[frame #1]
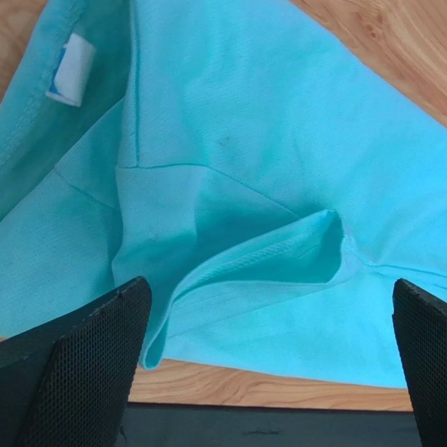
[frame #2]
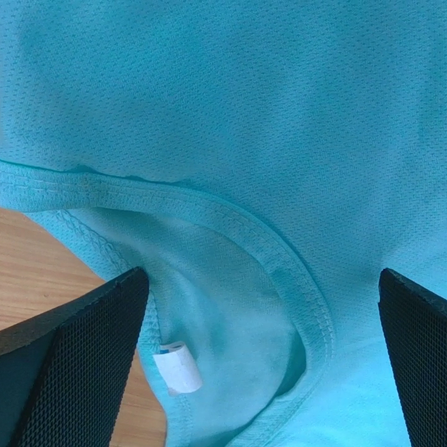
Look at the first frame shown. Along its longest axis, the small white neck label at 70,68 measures 30mm.
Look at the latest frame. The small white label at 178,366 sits 169mm from the camera.
